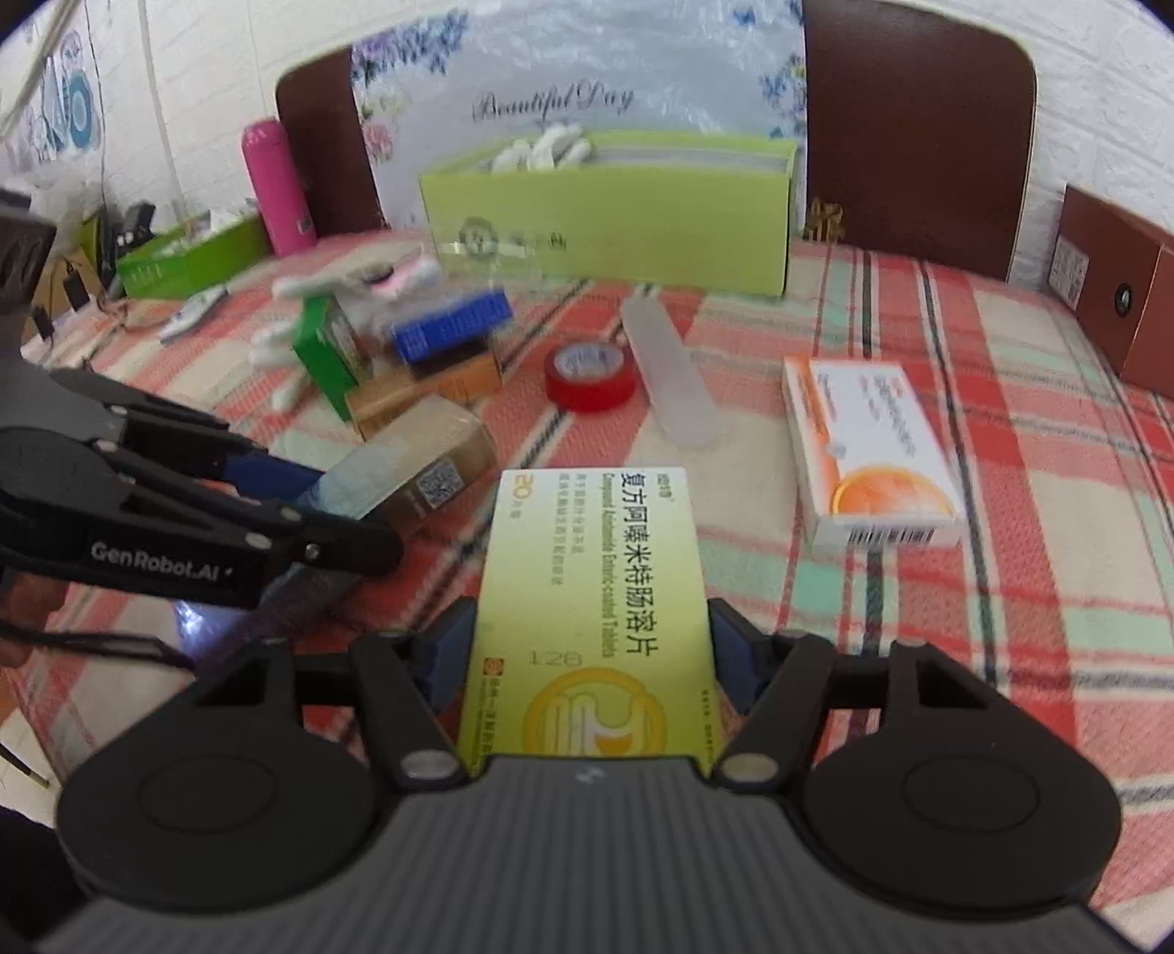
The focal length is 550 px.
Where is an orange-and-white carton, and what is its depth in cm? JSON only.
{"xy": [874, 475], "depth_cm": 19.9}
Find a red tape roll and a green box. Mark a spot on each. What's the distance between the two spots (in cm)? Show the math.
Red tape roll: pixel (588, 376), depth ~ 26.8 cm
Green box: pixel (695, 210), depth ~ 31.8 cm
Offset across the image ~ 14.0 cm
Depth offset = 31.8 - 26.8 = 5.0 cm
Total distance = sqrt(offset across the image**2 + depth offset**2) = sqrt(14.0**2 + 5.0**2) = 14.9 cm
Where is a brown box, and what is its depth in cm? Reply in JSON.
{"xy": [467, 372], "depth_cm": 27.6}
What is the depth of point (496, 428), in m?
0.272
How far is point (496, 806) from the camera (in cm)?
5.0
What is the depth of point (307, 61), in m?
0.475
